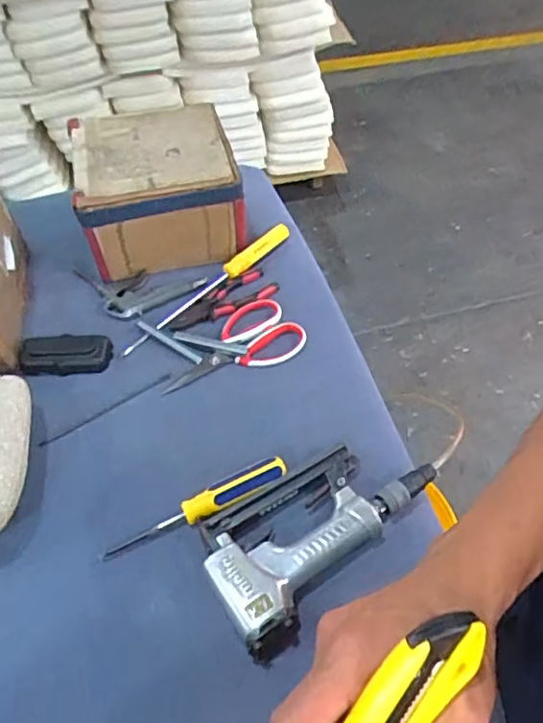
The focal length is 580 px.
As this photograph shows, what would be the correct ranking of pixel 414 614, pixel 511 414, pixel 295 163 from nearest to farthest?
1. pixel 414 614
2. pixel 511 414
3. pixel 295 163

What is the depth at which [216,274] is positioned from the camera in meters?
0.814

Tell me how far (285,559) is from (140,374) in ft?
0.977

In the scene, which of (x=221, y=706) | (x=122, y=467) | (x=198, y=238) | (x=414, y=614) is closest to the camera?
(x=414, y=614)

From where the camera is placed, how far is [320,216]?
2.065 m

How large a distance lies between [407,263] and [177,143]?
122.8 centimetres

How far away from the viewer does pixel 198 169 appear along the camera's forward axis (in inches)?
29.62

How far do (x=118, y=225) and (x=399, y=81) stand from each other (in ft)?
6.103

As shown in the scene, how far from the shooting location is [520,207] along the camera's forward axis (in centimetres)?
201.6

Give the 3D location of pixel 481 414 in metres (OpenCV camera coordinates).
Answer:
(0.555, 0.141, 1.539)

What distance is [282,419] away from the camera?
674mm

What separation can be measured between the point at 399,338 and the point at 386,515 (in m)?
1.177

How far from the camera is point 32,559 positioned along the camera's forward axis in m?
0.574

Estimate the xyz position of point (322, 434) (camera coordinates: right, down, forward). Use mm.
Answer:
(59, 84, 668)

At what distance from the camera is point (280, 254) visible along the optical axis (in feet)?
2.726

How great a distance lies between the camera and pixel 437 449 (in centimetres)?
150.8

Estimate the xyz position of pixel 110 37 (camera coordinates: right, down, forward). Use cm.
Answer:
(-38.4, -77.4, 138.9)

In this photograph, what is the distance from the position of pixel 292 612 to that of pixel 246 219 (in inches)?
19.99

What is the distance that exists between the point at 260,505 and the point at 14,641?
258 millimetres

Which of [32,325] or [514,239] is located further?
[514,239]

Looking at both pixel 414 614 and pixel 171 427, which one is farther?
pixel 171 427

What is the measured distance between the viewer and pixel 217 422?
26.22 inches

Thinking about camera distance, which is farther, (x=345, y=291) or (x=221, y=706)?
(x=345, y=291)
